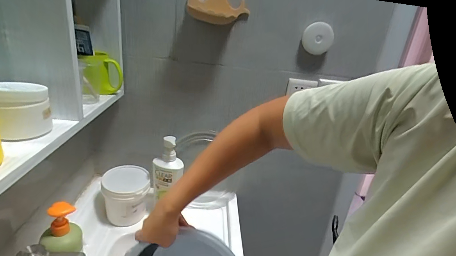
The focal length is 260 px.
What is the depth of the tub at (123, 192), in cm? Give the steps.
Edge pixels: (125, 164), (125, 226)
True size ≈ 17.5 cm
Size in the image = 226 − 164 = 62 px
Depth = focal length × true size / size in the image = 260 × 17.5 / 62 = 73.4 cm
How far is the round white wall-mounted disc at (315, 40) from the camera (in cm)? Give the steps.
Edge pixels: (318, 21), (318, 55)
True size ≈ 9.3 cm
Size in the image = 55 − 21 = 34 px
Depth = focal length × true size / size in the image = 260 × 9.3 / 34 = 71.1 cm
